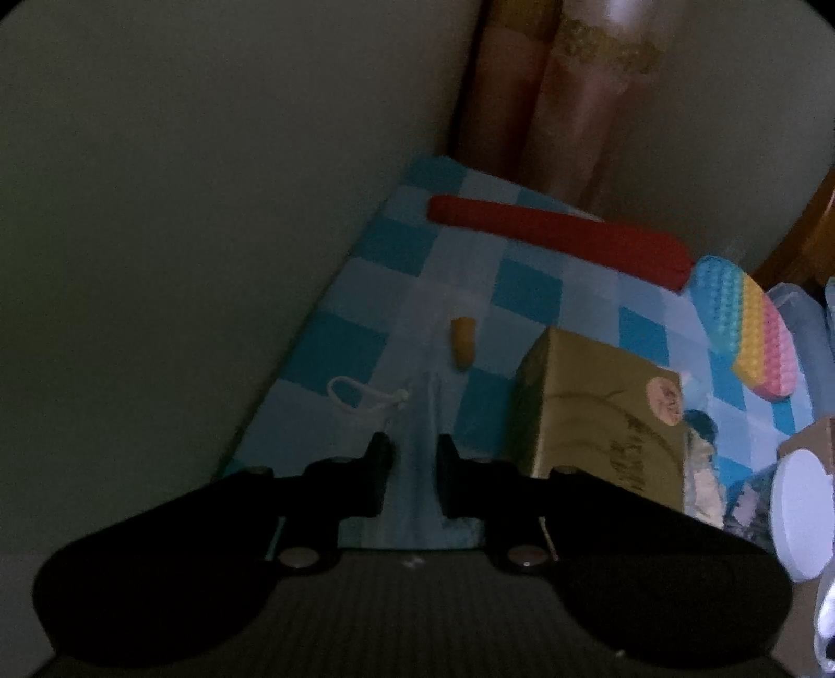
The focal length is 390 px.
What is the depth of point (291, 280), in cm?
20.6
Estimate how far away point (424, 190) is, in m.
0.34
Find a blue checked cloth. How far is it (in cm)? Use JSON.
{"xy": [413, 274], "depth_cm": 28.0}
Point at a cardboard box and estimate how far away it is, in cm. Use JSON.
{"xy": [595, 408], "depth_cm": 16.8}
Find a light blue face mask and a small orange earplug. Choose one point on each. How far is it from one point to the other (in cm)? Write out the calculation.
Light blue face mask: pixel (410, 523), depth: about 18.0 cm
Small orange earplug: pixel (462, 326), depth: about 24.4 cm
Gap across the image: about 10.6 cm
Depth gap = 24.4 - 18.0 = 6.4 cm
Distance = sqrt(gap across the image^2 + depth gap^2) = sqrt(10.6^2 + 6.4^2) = 12.4 cm
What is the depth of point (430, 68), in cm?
27.6
